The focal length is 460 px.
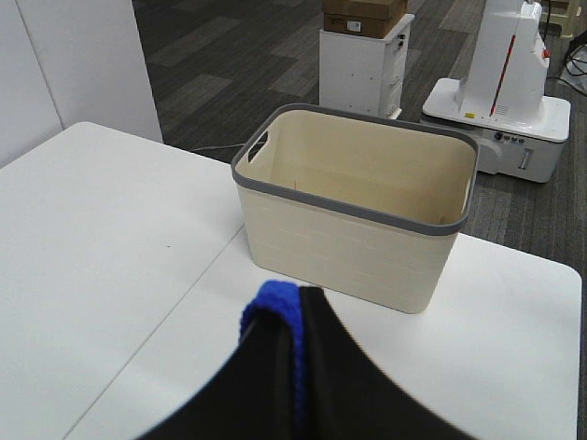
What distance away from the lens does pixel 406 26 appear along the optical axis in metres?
2.186

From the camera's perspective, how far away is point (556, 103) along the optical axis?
2301mm

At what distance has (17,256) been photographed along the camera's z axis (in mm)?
848

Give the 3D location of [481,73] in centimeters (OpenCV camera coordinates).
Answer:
(85.6, -67.2, 209.4)

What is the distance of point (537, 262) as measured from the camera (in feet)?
2.697

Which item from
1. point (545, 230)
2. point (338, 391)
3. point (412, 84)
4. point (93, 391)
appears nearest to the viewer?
point (338, 391)

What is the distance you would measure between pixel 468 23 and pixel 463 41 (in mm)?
369

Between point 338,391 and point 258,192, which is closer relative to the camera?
point 338,391

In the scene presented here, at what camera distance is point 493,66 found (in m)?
2.055

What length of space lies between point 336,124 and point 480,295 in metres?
0.381

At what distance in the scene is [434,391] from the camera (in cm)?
65.3

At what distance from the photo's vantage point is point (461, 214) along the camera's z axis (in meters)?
0.626

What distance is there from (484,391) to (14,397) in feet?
2.142

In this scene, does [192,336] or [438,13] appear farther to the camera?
[438,13]

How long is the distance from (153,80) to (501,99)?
2.113 m

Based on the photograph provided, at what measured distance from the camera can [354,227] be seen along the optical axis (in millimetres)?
655

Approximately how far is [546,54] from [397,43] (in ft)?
2.161

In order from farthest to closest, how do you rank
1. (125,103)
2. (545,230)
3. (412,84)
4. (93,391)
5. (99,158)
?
1. (412,84)
2. (545,230)
3. (125,103)
4. (99,158)
5. (93,391)

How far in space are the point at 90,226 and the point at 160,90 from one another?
222.8 centimetres

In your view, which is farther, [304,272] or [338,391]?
[304,272]

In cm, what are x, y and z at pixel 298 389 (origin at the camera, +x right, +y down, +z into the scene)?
(0.1, 3.7, 10.3)

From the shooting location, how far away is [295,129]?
862 mm

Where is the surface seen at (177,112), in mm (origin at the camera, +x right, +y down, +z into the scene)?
(-689, -642, 2722)
